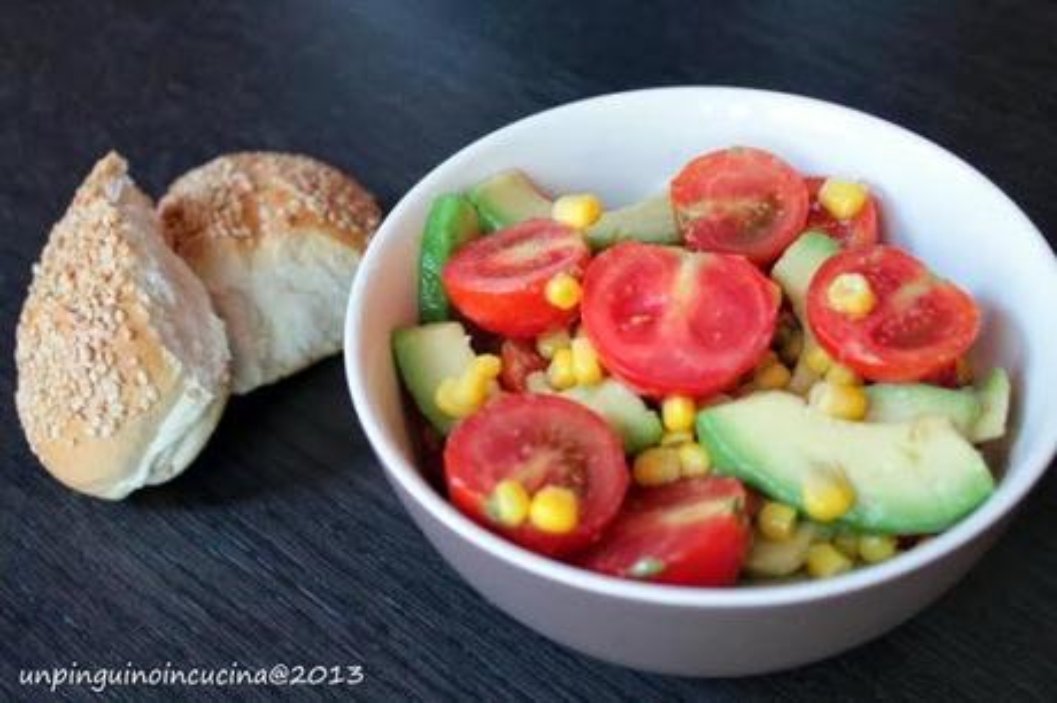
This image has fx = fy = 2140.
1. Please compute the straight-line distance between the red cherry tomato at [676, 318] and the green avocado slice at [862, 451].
They're about 4.7 centimetres apart.
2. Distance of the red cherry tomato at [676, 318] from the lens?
Looks like 42.6 centimetres.
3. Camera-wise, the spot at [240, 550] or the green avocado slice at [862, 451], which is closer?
The green avocado slice at [862, 451], by the look of it.
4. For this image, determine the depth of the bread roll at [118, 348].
Roughly 46.8 centimetres.
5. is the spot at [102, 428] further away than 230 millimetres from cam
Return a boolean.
True
